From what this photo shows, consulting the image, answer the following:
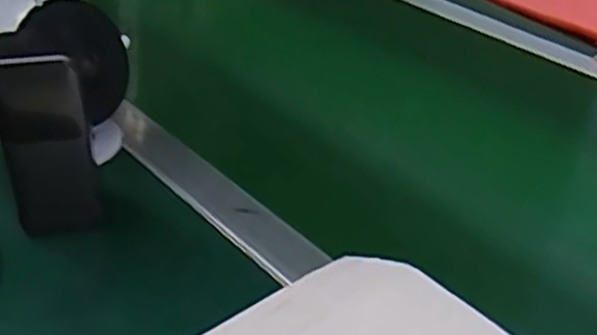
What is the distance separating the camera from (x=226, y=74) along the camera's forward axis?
2047mm

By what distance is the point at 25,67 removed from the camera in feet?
1.470

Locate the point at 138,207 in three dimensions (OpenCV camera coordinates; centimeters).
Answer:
(-11.4, 2.9, 52.8)

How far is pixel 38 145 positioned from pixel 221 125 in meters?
1.519

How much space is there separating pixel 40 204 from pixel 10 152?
39 millimetres

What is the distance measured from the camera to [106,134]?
2.003ft

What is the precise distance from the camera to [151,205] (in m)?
0.535

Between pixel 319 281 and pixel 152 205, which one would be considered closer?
pixel 319 281

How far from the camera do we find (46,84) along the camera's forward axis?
45.7 centimetres

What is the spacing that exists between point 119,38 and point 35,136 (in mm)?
147

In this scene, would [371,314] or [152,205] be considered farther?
[152,205]

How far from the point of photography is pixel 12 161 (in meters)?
0.477

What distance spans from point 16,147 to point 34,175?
2.1 cm

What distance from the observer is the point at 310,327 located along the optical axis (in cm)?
43.3

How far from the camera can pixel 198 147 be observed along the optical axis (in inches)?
80.44

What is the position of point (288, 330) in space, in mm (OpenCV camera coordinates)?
(-6, 94, 431)

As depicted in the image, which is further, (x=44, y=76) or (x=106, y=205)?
(x=106, y=205)

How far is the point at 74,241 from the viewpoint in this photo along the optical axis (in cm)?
49.8

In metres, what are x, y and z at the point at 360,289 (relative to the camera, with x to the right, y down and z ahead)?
(0.038, 0.074, 0.453)

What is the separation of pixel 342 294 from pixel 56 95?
21.5 centimetres

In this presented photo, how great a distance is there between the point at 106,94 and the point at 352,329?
26.5cm
